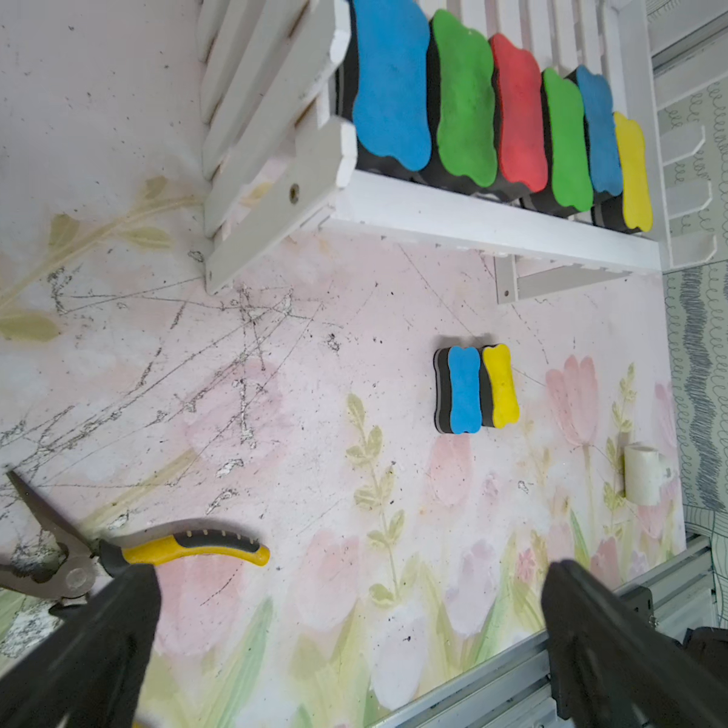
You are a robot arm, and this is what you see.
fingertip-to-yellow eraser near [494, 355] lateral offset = right: 132 mm
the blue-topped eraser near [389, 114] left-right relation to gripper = right
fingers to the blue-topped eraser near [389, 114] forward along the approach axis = 119 mm
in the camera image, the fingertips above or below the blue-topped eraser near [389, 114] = below
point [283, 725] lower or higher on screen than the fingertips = lower
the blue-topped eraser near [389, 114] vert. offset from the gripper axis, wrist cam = up: 94 mm
